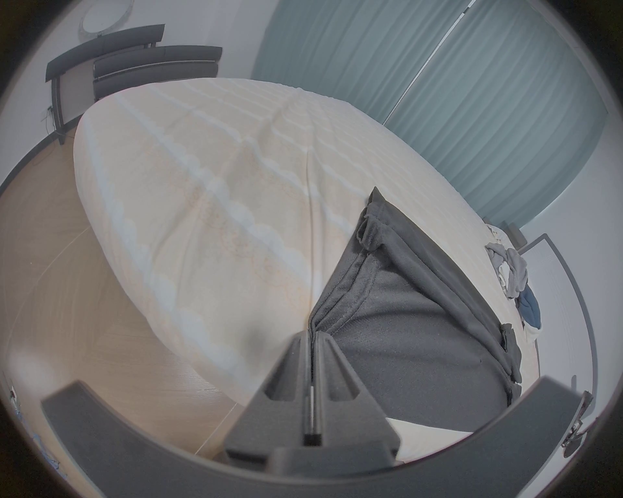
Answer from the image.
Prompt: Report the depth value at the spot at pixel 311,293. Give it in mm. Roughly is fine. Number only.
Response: 109

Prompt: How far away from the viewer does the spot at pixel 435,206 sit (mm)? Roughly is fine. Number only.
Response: 359

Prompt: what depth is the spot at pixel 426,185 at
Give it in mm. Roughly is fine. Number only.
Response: 438

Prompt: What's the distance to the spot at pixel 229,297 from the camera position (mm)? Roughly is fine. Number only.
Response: 86

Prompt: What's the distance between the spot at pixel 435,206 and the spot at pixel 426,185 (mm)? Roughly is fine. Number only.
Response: 127

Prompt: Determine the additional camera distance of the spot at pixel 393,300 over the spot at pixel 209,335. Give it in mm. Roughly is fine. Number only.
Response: 53

